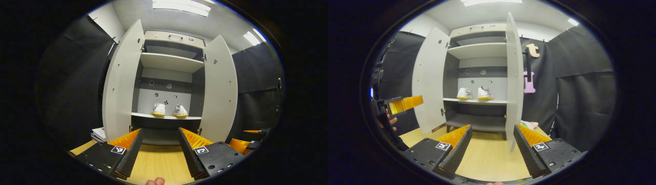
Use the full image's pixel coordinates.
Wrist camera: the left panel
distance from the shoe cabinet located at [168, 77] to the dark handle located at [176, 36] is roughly 42.3cm
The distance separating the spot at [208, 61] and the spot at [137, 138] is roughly 60.9cm.
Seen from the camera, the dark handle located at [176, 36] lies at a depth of 52.4cm.
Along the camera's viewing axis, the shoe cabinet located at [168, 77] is 73.7cm out.
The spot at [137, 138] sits 10.2cm from the camera.
